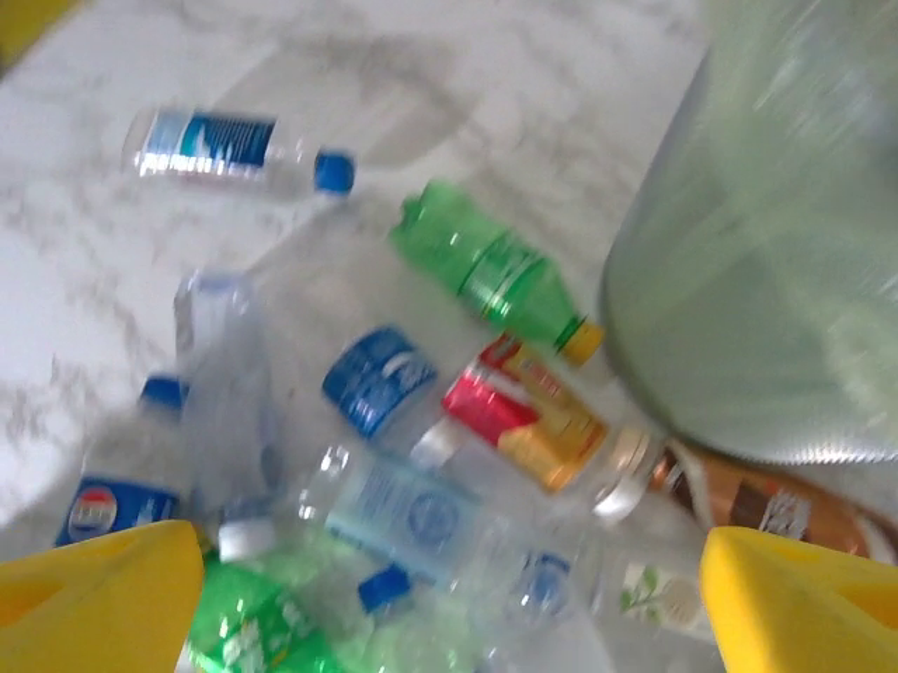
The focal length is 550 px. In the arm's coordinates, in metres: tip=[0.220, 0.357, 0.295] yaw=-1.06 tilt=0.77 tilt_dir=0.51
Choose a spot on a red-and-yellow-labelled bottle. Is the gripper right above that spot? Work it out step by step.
Red-and-yellow-labelled bottle: at (540, 414)
Where the gripper would land: (452, 543)
Offset right in the image ≈ 0.051 m
Offset up in the image ≈ 0.071 m
Image right, in the arm's axes = (cos(yaw), sin(yaw)) = (cos(-1.06), sin(-1.06)) = (0.489, -0.872)
Image up, in the arm's axes = (-sin(yaw), cos(yaw)) = (0.872, 0.489)
Move = offset right × image right + offset up × image up = 0.051 × (0.489, -0.872) + 0.071 × (0.872, 0.489) = (0.087, -0.010) m
Target = tip + move = (0.220, 0.357) + (0.087, -0.010) = (0.307, 0.347) m
Length of the move = √(0.087² + (-0.010)²) = 0.088 m
Lined up (within 0.02 m)? 0.088 ≥ 0.02, so no
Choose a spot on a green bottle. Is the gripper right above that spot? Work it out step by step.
Green bottle: at (491, 267)
Where the gripper would land: (452, 543)
Offset right in the image ≈ 0.024 m
Offset up in the image ≈ 0.165 m
Image right, in the arm's axes = (cos(yaw), sin(yaw)) = (cos(-1.06), sin(-1.06)) = (0.489, -0.872)
Image up, in the arm's axes = (-sin(yaw), cos(yaw)) = (0.872, 0.489)
Move = offset right × image right + offset up × image up = 0.024 × (0.489, -0.872) + 0.165 × (0.872, 0.489) = (0.156, 0.060) m
Target = tip + move = (0.220, 0.357) + (0.156, 0.060) = (0.376, 0.417) m
Length of the move = √(0.156² + 0.060²) = 0.167 m
Lined up (within 0.02 m)? 0.167 ≥ 0.02, so no
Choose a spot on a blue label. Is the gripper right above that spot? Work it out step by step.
Blue label: at (225, 145)
Where the gripper would land: (452, 543)
Offset right in the image ≈ -0.160 m
Offset up in the image ≈ 0.259 m
Image right, in the arm's axes = (cos(yaw), sin(yaw)) = (cos(-1.06), sin(-1.06)) = (0.489, -0.872)
Image up, in the arm's axes = (-sin(yaw), cos(yaw)) = (0.872, 0.489)
Move = offset right × image right + offset up × image up = -0.160 × (0.489, -0.872) + 0.259 × (0.872, 0.489) = (0.148, 0.266) m
Target = tip + move = (0.220, 0.357) + (0.148, 0.266) = (0.368, 0.623) m
Length of the move = √(0.148² + 0.266²) = 0.304 m
Lined up (within 0.02 m)? 0.304 ≥ 0.02, so no
